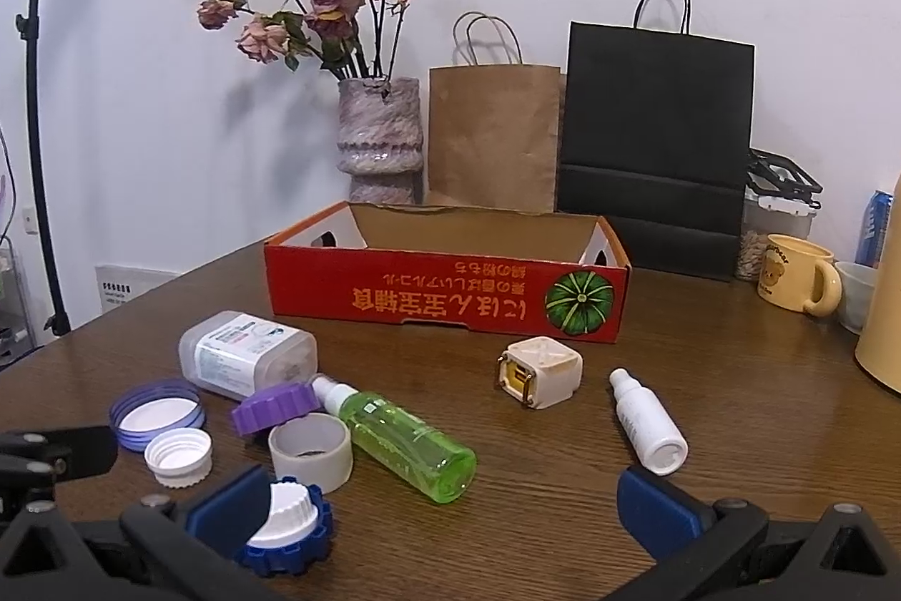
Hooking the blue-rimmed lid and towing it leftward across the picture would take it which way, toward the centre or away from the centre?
away from the centre
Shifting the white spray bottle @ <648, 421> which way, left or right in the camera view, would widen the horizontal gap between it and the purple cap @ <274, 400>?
right
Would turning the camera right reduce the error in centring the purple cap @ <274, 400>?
no
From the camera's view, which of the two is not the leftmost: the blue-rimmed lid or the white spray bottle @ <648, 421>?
the white spray bottle
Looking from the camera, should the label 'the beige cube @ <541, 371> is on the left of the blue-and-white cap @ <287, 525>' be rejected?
yes
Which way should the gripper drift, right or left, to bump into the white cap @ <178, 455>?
left
